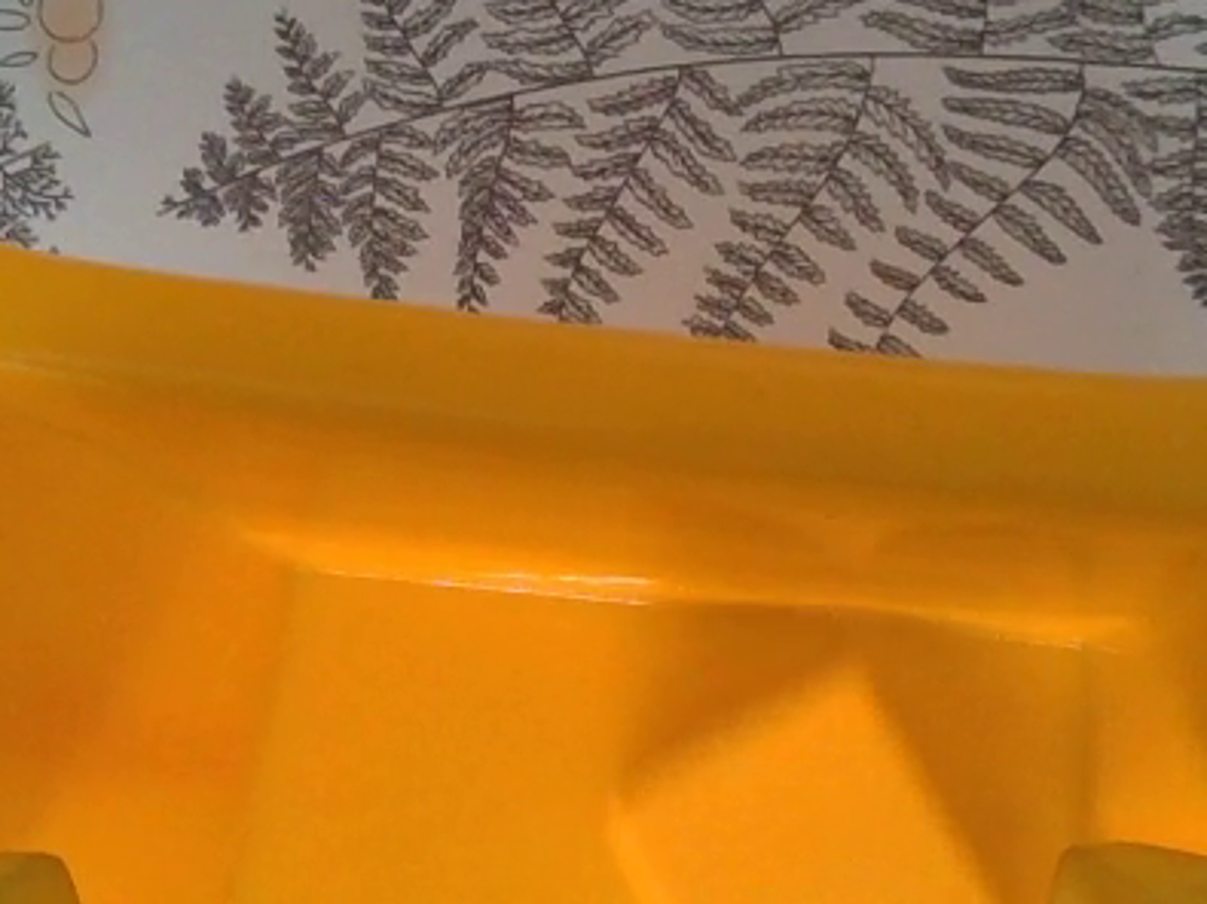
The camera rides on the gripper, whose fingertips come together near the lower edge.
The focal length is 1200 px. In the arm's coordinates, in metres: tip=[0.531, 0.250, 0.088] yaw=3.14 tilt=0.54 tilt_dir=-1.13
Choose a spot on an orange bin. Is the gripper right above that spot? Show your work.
Orange bin: at (563, 749)
Spot straight below the gripper: (627, 799)
Offset right in the picture ~ -0.009 m
Offset up in the picture ~ 0.002 m
Picture right, in the arm's axes = (cos(yaw), sin(yaw)) = (cos(3.14), sin(3.14)) = (-1.000, 0.002)
Picture up, in the arm's axes = (-sin(yaw), cos(yaw)) = (-0.002, -1.000)
Move = offset right * picture right + offset up * picture up = -0.009 * (-1.000, 0.002) + 0.002 * (-0.002, -1.000) = (0.009, -0.002) m
New position = tip + move = (0.531, 0.250) + (0.009, -0.002) = (0.540, 0.248) m
Distance to move = sqrt(0.009**2 + (-0.002)**2) = 0.009 m
Lined up (within 0.02 m)? 0.009 < 0.02, so yes
